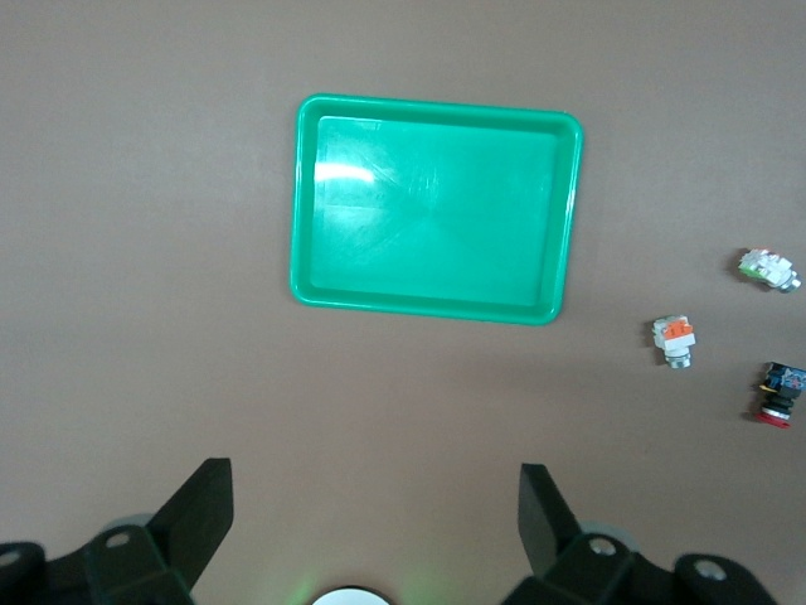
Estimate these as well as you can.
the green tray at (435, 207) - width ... 33.6 cm
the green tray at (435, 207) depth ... 61.0 cm
